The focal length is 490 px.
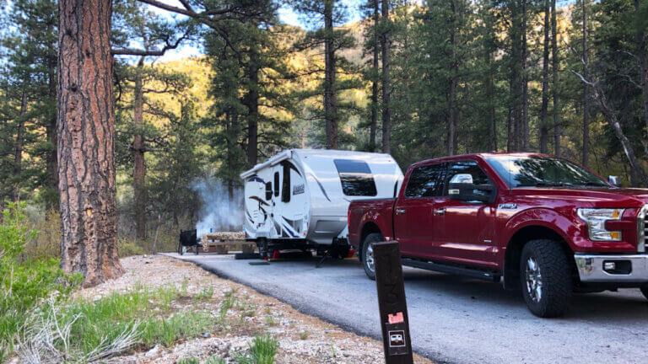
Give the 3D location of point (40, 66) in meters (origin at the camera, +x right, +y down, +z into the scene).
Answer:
(-15.67, -6.36, 26.81)

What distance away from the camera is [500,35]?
34.8 metres

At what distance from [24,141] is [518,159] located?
1539 inches

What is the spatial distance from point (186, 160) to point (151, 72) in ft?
18.0

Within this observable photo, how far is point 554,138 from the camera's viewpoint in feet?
121

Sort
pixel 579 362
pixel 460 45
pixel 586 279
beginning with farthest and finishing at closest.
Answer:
pixel 460 45 > pixel 586 279 > pixel 579 362

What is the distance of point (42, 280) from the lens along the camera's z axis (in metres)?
5.22

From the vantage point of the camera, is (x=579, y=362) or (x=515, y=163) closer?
(x=579, y=362)

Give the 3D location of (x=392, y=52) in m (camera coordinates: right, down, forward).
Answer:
(5.72, -10.76, 40.38)

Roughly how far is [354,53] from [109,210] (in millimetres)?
28395

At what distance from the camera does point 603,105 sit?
13078 mm

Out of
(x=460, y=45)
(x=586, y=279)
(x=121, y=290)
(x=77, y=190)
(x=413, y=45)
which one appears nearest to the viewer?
(x=586, y=279)

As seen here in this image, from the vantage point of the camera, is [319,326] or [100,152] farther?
[100,152]

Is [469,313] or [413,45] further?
[413,45]

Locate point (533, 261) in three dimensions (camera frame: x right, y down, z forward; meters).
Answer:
(2.55, 0.97, 5.90)

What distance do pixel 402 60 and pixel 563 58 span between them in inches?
522

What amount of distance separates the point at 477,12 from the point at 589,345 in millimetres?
39362

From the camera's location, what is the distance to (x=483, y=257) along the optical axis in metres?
6.59

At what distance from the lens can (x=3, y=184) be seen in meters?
35.8

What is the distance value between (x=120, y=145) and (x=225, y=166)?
6777 mm

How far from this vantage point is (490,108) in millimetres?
34250

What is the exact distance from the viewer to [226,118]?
3162cm

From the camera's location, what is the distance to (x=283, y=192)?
1359 cm
